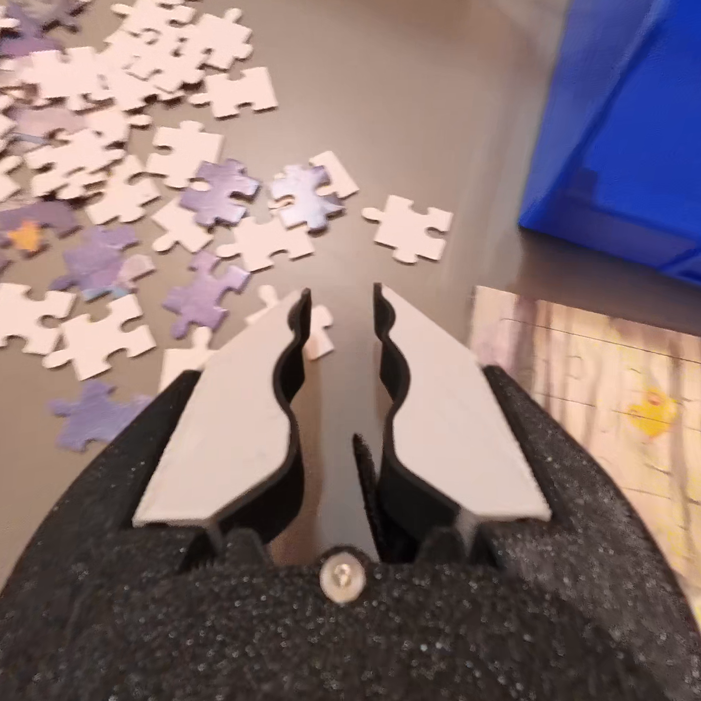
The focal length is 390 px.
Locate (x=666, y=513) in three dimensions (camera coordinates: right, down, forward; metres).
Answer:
(0.130, 0.066, 0.165)

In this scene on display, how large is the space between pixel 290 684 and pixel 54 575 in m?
0.04

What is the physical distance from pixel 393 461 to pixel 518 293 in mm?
141

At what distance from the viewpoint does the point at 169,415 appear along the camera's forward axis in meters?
0.08

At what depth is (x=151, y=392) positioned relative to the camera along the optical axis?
0.530 ft

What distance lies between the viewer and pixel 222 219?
0.18 metres

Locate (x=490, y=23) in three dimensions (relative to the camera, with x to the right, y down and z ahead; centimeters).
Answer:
(8.3, -19.6, 22.2)

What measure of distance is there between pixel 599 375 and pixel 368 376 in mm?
105

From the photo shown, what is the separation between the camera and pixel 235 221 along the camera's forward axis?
179 millimetres

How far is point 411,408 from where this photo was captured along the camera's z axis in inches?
3.30

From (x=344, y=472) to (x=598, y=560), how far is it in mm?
110

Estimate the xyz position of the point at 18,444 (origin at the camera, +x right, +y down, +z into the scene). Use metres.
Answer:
(-0.131, 0.036, 0.154)

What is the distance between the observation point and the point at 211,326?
0.17 metres

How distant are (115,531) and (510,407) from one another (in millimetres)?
76

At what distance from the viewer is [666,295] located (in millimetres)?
189

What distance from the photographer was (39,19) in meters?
0.20

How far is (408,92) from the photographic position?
0.21 m

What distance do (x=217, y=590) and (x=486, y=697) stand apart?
33mm
